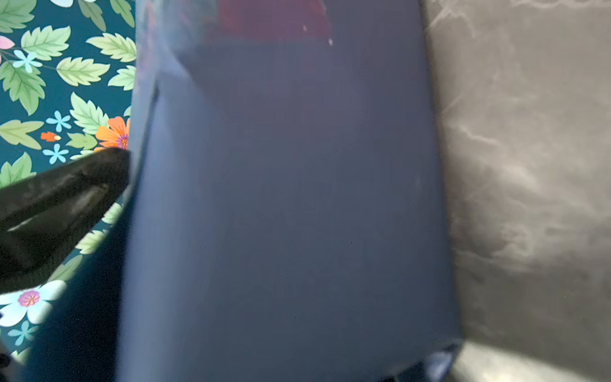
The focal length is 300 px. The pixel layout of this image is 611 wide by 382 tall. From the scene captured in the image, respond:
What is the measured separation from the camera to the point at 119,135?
2.151ft

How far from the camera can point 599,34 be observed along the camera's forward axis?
56mm

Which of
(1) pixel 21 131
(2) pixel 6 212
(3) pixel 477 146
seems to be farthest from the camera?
(1) pixel 21 131

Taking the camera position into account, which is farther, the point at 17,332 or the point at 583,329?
the point at 17,332

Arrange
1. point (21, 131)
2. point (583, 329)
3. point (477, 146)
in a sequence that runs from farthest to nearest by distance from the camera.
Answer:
1. point (21, 131)
2. point (477, 146)
3. point (583, 329)

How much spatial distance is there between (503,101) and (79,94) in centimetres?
72.3

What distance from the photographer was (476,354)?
0.078 metres

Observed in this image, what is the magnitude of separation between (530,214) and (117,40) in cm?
75.2

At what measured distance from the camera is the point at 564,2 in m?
0.062

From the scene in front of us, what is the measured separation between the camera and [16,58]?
23.22 inches

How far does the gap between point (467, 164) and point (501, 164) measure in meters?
0.010

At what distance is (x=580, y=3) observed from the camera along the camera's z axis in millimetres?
59

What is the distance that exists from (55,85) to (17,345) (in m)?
0.412

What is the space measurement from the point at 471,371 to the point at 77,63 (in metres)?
0.744

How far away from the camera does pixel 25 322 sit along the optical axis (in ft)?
2.022

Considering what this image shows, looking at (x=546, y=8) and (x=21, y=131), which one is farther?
(x=21, y=131)

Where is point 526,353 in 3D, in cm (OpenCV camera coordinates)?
(5.5, 3.8, 6.7)

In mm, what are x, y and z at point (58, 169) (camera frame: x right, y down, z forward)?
(-72, -6, 107)

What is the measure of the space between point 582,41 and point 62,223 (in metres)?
0.171

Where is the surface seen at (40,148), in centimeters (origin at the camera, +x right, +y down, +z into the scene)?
(-43.4, -6.9, 61.0)

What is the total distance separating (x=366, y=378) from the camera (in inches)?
2.61

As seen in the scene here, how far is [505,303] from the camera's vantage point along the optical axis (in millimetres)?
72

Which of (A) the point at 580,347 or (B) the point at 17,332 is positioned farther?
(B) the point at 17,332
